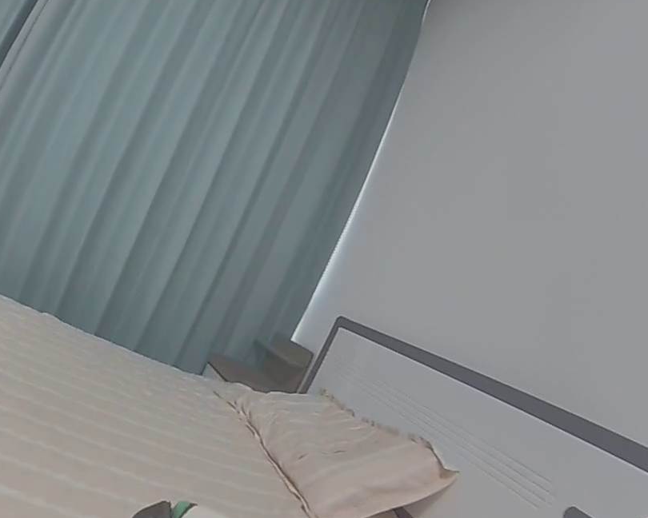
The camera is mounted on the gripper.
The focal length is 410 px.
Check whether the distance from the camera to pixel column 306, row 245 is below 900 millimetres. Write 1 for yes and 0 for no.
0

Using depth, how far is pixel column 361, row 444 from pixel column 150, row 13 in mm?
1845 millimetres

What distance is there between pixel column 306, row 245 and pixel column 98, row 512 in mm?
1671 millimetres

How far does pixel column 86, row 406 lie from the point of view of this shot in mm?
758 millimetres

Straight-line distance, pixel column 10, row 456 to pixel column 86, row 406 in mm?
316 millimetres

